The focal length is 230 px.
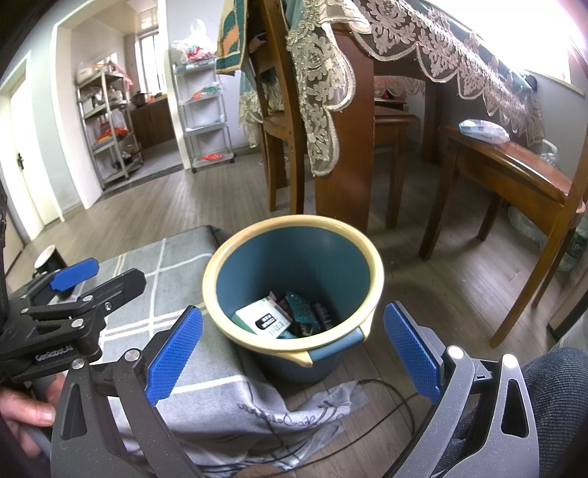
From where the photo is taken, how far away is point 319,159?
1.411 ft

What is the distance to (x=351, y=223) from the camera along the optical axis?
497 mm

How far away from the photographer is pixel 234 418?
0.190m

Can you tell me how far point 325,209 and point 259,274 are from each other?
0.202 m

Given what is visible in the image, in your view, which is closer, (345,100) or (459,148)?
(345,100)

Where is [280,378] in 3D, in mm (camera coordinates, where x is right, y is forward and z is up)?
(-29, 415, -284)

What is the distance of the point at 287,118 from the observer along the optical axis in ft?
1.591

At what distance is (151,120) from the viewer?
258.8 centimetres

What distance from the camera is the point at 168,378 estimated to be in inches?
2.71

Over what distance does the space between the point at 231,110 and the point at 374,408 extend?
72.59 inches

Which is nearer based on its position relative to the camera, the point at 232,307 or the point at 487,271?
the point at 232,307

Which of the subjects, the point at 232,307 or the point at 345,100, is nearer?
the point at 345,100

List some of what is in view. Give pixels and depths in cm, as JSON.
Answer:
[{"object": "small blue handle", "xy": [336, 351], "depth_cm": 22.3}, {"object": "trash bin", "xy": [294, 228], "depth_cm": 41.9}, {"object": "teal box", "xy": [300, 307], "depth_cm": 46.3}, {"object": "wooden floor", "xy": [154, 217], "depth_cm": 106.9}]

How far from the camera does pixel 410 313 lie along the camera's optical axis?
51.9cm

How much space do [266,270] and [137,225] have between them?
1.004 meters

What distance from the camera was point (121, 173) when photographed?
5.905 feet

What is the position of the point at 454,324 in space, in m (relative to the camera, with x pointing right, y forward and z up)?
(0.421, 0.463, -0.214)

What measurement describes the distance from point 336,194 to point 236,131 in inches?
58.12
